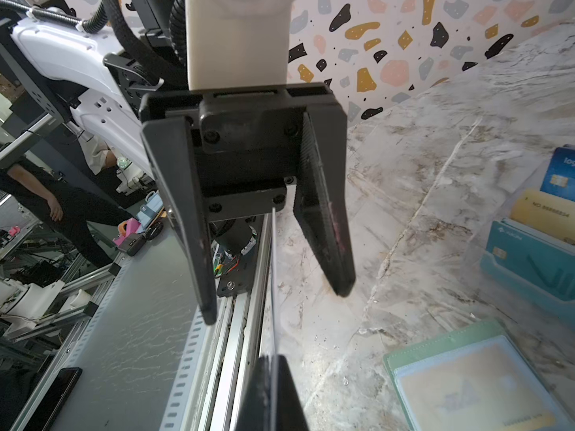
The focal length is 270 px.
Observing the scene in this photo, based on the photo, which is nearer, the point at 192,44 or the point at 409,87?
the point at 192,44

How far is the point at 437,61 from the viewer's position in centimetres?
58.0

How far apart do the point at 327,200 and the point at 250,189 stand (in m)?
0.060

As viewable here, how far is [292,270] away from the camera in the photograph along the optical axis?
0.411 m

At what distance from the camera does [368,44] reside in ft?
1.866

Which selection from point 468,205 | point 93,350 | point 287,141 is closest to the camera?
point 287,141

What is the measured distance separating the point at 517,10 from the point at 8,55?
2.621ft

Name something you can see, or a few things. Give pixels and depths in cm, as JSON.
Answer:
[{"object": "card holder", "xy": [439, 339], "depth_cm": 25.7}, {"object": "tan-gold card", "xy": [472, 398], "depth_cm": 21.7}]

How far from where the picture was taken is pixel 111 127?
1.196 feet

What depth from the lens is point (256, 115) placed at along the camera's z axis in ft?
0.422

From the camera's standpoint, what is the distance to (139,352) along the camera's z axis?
45.7cm

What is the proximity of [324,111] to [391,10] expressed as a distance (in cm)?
54.6

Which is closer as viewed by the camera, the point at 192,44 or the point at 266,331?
the point at 192,44

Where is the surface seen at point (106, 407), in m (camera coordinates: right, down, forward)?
(-0.294, 0.291, 0.410)

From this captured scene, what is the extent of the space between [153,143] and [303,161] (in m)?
0.075

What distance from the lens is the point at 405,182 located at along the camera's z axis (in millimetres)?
416

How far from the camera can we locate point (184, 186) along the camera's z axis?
10.5 centimetres

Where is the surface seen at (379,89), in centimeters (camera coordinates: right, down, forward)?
(20.6, -26.8, 62.0)
